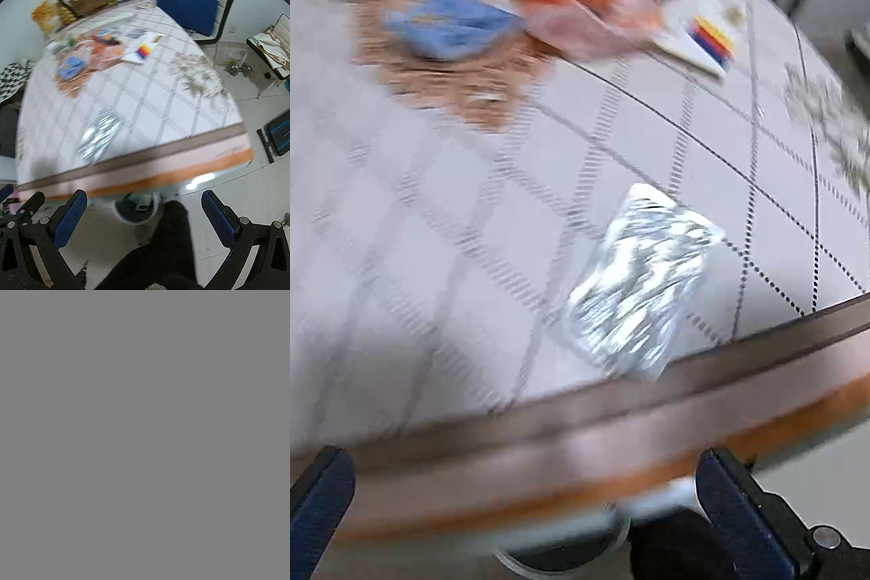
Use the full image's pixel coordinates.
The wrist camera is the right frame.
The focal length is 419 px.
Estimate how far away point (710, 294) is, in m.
0.240
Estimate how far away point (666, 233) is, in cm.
25.1
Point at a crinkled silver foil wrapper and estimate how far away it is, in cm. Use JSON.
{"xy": [644, 283], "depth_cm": 24.4}
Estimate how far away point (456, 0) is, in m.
0.302
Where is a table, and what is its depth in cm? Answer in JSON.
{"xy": [398, 273], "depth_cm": 25.9}
